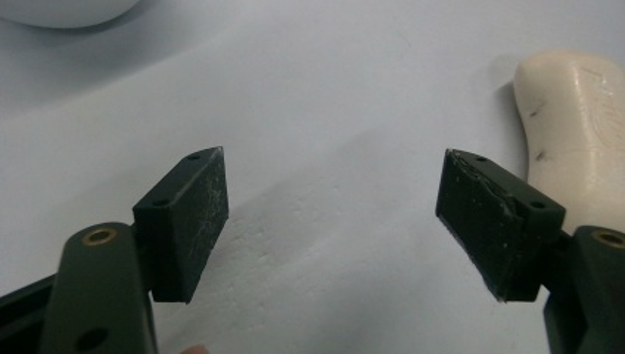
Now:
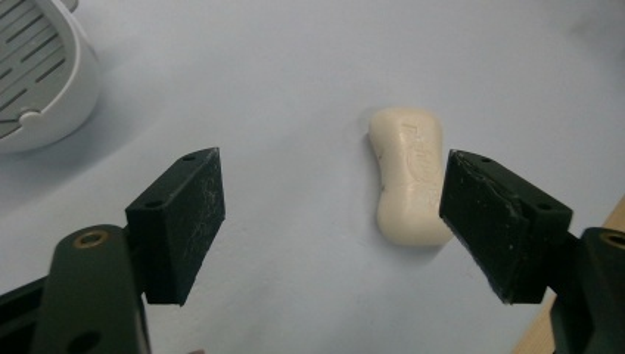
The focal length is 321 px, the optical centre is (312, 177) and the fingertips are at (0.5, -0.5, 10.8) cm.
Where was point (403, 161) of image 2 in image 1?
[582, 118]
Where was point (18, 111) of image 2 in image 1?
out of view
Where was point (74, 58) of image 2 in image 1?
out of view
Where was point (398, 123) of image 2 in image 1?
[574, 66]
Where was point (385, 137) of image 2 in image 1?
[549, 86]
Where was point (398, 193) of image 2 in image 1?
[573, 162]
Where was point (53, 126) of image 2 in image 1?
out of view
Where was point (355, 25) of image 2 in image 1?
out of view
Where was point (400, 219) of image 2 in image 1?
[577, 197]
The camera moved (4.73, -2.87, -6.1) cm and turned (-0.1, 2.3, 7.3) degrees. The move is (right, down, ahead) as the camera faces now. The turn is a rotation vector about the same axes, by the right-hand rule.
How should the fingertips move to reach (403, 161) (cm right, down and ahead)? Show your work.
Match in image 1: (582, 118)
Lens distortion: small
Corrected for the turn = (582, 118) rotated by (0.1, -2.3, -7.3) degrees = (552, 87)
Parallax in x = 552 − 403 = 149 px
Pixels from centre = 552 − 312 = 240 px
Depth = (focal length × move right − pixels from centre × move ahead) ÷ parallax = (321 × 4.73 − 240 × (-6.1)) ÷ 149 = (1518.33 − (-1464)) ÷ 149 = 2982.33 ÷ 149 = 20.0 cm
Right of the camera = (x − centre x) × depth ÷ focal length = (403 − 312) × 20.0 ÷ 321 = 5.7 cm
Down from the camera = (y − centre y) × depth ÷ focal length = (161 − 177) × 20.0 ÷ 321 = -1.0 cm
From the fingertips = (right, down, depth) − fingertips = (5.7, -1.0, 20.0) − (0.5, -0.5, 10.8) = (5.2, -0.5, 9.2) cm
Between the fingers? no
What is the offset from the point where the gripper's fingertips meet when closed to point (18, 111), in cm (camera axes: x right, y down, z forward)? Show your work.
Match in image 1: out of view, so can't triangulate
Estimated depth ≈ 16.1 cm
Right of the camera ≈ -14.9 cm
Down from the camera ≈ -3.3 cm
From the fingertips = (right, down, depth) − fingertips = (-14.9, -3.3, 16.1) − (0.5, -0.5, 10.8) = (-15.4, -2.8, 5.3) cm
Between the fingers? no
